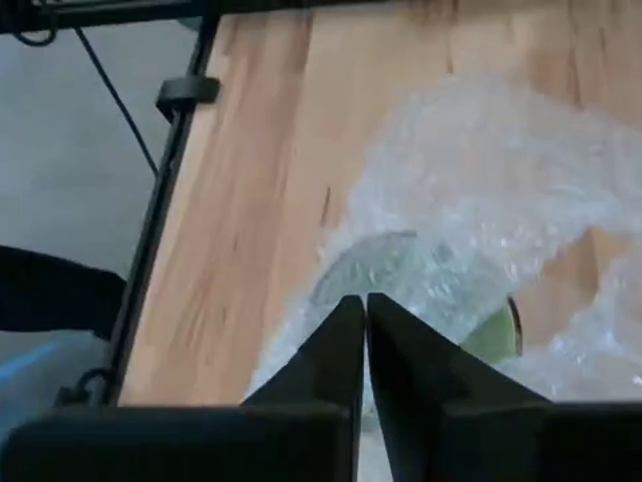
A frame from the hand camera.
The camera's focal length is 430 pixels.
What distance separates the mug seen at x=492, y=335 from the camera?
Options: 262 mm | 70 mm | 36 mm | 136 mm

262 mm

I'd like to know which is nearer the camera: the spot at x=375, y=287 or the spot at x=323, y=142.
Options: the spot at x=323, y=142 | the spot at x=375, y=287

the spot at x=375, y=287

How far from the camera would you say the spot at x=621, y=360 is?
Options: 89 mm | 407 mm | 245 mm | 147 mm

245 mm

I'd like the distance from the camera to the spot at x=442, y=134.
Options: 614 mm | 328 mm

328 mm

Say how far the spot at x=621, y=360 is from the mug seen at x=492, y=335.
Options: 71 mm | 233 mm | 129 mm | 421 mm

71 mm

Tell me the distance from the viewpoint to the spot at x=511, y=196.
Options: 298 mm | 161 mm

298 mm

